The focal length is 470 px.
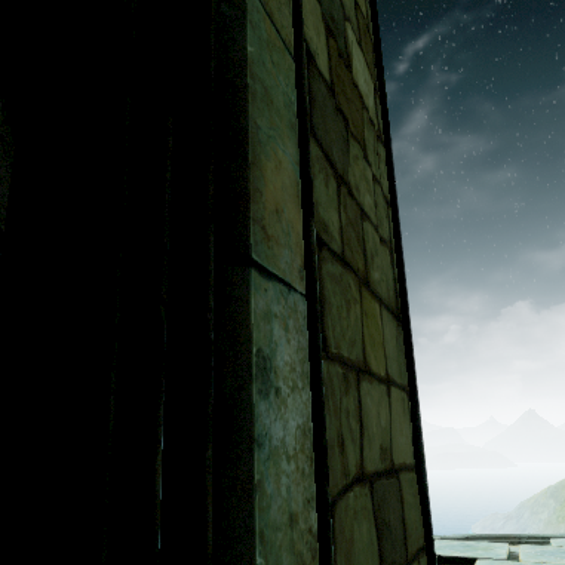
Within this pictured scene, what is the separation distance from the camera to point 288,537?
3.87 feet

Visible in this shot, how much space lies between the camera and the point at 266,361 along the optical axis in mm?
1248

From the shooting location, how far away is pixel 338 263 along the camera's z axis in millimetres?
2203

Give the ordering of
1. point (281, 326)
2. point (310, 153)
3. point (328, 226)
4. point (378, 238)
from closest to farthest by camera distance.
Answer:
1. point (281, 326)
2. point (310, 153)
3. point (328, 226)
4. point (378, 238)

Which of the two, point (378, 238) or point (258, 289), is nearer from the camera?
point (258, 289)

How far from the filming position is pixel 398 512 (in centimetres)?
246

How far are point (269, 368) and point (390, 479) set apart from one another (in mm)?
1596

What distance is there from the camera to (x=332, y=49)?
2807 millimetres

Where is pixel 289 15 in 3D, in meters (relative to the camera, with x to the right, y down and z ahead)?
(0.03, -1.04, 1.98)

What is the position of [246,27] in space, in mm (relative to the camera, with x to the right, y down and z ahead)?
(-110, -778, 1543)

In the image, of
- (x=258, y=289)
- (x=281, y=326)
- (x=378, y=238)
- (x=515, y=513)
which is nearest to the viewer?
(x=258, y=289)

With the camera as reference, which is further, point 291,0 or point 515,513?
point 515,513

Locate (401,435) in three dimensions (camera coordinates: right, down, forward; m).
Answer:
(0.72, 0.94, 2.83)

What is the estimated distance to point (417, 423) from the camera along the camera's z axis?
317cm

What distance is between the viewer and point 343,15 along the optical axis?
3255 mm

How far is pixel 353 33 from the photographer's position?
137 inches

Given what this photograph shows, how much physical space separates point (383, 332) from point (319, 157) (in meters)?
1.13

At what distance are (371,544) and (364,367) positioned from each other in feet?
2.63

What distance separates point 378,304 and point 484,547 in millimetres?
4155

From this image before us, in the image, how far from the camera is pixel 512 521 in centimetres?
6805

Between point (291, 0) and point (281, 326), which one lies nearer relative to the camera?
point (281, 326)

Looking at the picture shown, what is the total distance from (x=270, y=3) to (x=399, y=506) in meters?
2.45

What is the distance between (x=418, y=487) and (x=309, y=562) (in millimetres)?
2037
